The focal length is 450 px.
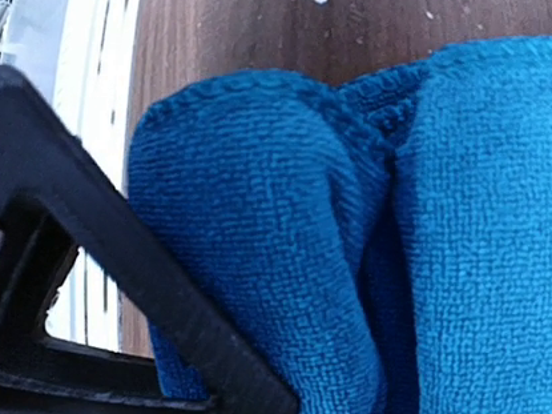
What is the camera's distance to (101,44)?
24.8 cm

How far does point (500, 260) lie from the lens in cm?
7.1

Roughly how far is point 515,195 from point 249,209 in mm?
45

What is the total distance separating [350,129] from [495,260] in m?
0.035

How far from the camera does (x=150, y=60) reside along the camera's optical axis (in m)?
0.198

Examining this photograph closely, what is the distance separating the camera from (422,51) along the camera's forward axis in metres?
0.099

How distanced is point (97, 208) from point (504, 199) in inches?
2.62

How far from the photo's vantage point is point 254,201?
0.233ft

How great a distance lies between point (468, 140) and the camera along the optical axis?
7.5 centimetres

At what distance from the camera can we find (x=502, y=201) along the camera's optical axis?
2.80 inches

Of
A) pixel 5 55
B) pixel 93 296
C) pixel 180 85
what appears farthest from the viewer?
pixel 5 55

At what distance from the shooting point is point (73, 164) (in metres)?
0.063

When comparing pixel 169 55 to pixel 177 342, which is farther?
pixel 169 55

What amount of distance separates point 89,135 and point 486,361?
9.41 inches

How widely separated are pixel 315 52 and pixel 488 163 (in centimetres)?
6.8

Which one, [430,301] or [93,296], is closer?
[430,301]

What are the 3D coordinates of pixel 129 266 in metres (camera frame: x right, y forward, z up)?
(-0.023, 0.067, -0.009)

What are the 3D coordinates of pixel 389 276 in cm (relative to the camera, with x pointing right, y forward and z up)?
(2.3, 8.8, -1.4)

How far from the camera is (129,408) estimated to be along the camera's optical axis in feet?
0.230

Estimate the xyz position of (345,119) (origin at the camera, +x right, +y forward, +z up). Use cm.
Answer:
(1.3, 8.1, 1.6)

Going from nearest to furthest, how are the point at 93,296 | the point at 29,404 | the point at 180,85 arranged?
the point at 29,404 < the point at 180,85 < the point at 93,296

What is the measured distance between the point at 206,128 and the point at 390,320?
5.3 cm

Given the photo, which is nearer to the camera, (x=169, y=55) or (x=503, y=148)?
(x=503, y=148)
